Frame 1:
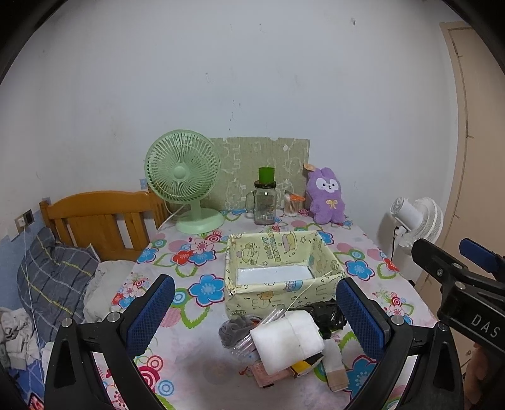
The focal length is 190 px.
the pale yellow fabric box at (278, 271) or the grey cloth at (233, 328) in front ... the grey cloth
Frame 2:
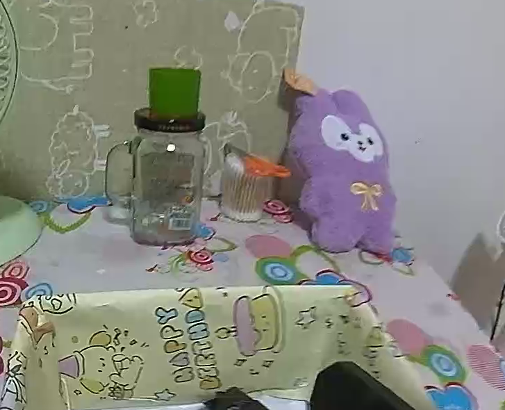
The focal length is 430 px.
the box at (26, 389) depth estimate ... 0.15 m
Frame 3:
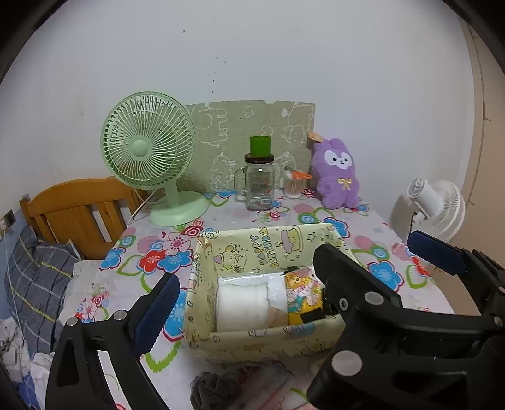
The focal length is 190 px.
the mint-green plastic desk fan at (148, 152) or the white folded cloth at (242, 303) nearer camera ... the white folded cloth
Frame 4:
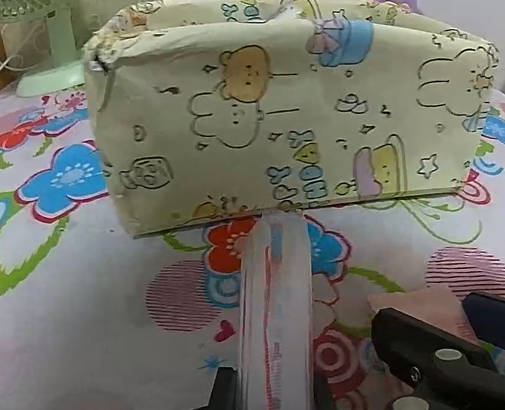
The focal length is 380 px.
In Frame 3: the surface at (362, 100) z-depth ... 0.48 m
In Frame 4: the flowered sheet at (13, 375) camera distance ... 0.12 m
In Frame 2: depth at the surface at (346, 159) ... 0.51 m
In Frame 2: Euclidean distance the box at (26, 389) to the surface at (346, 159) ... 0.44 m
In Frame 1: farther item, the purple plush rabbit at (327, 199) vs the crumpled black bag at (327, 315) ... the purple plush rabbit
